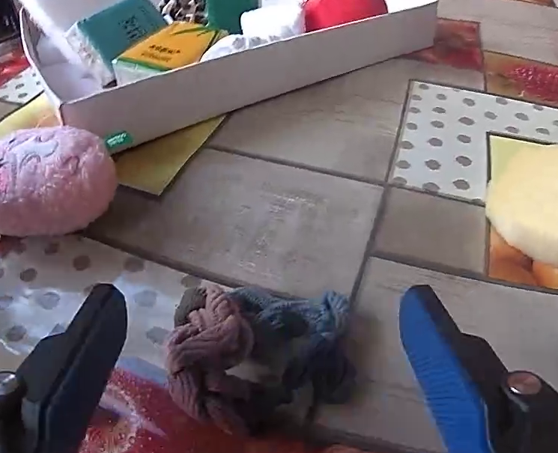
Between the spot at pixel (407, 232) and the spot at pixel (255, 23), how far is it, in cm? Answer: 18.6 centimeters
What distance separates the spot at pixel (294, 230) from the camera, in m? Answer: 0.215 meters
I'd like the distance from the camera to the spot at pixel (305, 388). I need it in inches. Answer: 6.2 inches
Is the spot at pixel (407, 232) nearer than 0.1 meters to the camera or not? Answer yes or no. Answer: no
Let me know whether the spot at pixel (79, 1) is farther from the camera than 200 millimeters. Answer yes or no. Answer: yes
